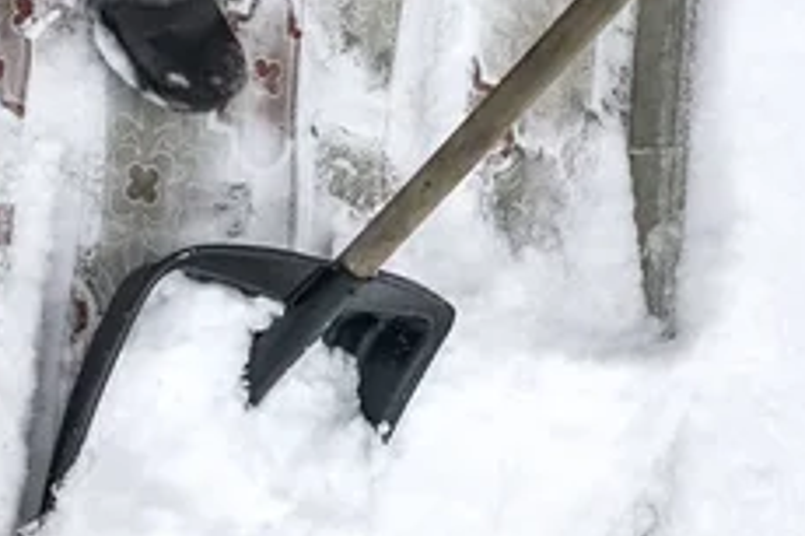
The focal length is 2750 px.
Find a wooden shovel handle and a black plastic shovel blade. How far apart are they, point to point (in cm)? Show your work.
Wooden shovel handle: pixel (530, 78), depth ≈ 260.3 cm
Black plastic shovel blade: pixel (306, 320), depth ≈ 279.5 cm
Difference in the image plane ≈ 32.2 cm
Depth difference = 279.5 - 260.3 = 19.2 cm
Straight-line distance = sqrt(difference in the image plane^2 + depth difference^2) = sqrt(32.2^2 + 19.2^2) = 37.5 cm
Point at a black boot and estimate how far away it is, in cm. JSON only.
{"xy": [148, 29], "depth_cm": 291.4}
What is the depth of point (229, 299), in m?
2.862
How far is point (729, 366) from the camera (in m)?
3.344
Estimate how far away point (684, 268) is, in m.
3.405
